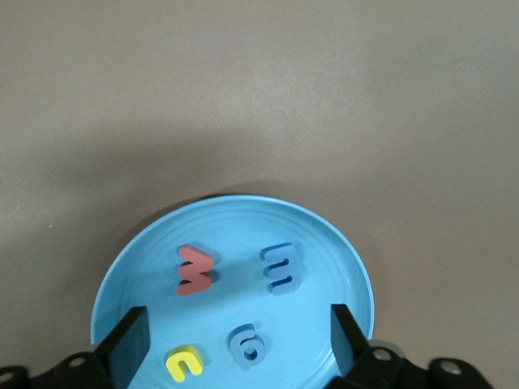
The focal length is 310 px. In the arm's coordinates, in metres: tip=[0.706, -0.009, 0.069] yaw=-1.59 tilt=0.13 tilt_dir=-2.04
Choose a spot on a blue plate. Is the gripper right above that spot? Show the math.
Blue plate: pixel (231, 227)
Where the gripper would land: (234, 261)
Offset right in the picture ~ -0.002 m
Offset up in the picture ~ 0.027 m
Picture right, in the arm's axes = (cos(yaw), sin(yaw)) = (cos(-1.59), sin(-1.59)) = (-0.019, -1.000)
Picture up, in the arm's axes = (-sin(yaw), cos(yaw)) = (1.000, -0.019)
Move = offset right * picture right + offset up * picture up = -0.002 * (-0.019, -1.000) + 0.027 * (1.000, -0.019) = (0.027, 0.001) m
Goal = tip + move = (0.706, -0.009) + (0.027, 0.001) = (0.733, -0.008) m
Length of the move = sqrt(0.027**2 + 0.001**2) = 0.027 m
Lined up (within 0.02 m)? 0.027 >= 0.02, so no
